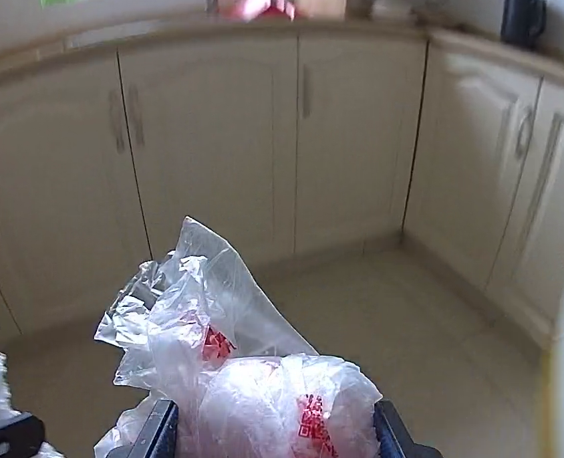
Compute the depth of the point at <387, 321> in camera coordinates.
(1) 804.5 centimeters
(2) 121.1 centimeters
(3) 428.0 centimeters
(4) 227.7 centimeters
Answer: 2
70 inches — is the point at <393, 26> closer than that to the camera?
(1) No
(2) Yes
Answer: 2
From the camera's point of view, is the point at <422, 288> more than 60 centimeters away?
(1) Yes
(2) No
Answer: 1
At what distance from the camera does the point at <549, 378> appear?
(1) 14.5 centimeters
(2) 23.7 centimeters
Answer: 1
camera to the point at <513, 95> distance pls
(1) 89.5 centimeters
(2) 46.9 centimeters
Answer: 1
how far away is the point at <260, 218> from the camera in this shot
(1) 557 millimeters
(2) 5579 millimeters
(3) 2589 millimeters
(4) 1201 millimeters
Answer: 4
